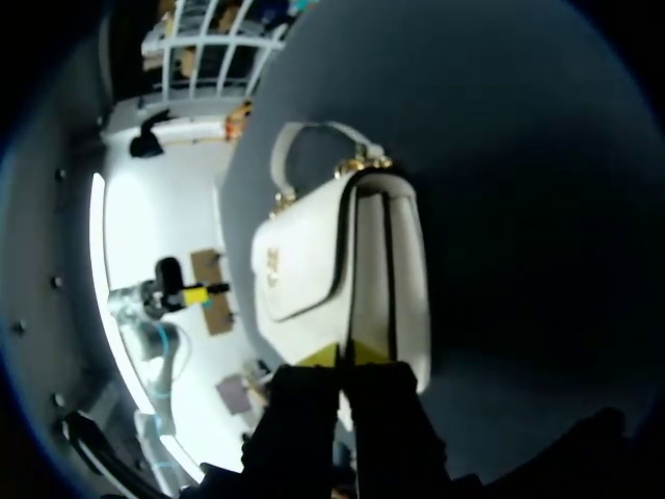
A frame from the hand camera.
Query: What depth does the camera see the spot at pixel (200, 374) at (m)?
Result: around 2.06 m
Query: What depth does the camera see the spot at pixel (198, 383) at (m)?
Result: around 2.03 m
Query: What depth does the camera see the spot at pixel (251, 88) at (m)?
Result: around 2.41 m
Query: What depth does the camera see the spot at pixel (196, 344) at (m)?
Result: around 2.13 m
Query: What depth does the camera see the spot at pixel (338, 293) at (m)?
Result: around 0.12 m
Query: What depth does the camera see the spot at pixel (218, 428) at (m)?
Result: around 2.01 m
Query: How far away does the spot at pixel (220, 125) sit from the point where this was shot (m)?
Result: around 2.39 m
